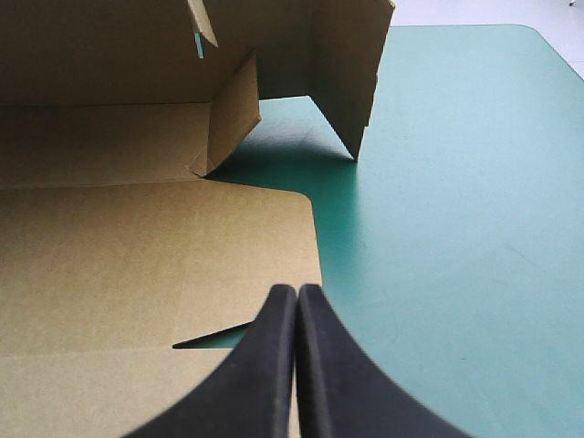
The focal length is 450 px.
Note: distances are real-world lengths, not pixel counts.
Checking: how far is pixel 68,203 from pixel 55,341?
roughly 131 mm
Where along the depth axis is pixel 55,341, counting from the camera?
roughly 293 mm
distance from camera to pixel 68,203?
roughly 383 mm
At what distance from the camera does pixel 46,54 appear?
roughly 405 mm
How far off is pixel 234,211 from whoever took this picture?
roughly 382 mm
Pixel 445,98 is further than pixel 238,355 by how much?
roughly 442 mm
